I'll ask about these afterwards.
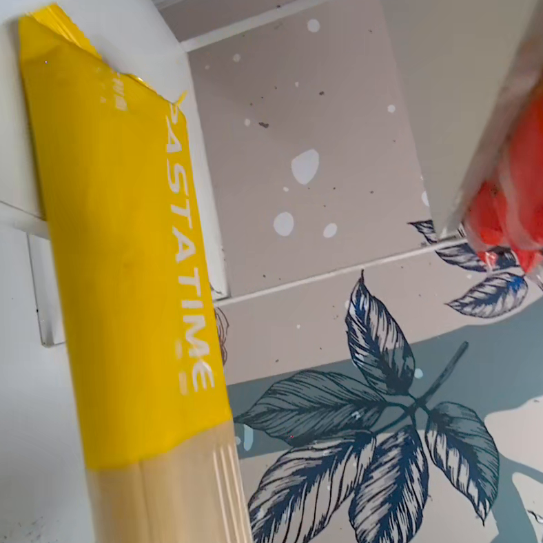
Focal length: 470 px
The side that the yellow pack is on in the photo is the left.
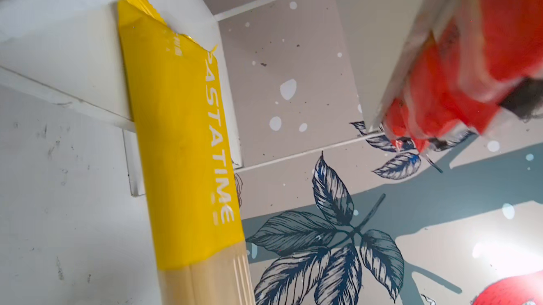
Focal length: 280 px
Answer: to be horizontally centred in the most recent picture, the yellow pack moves right.
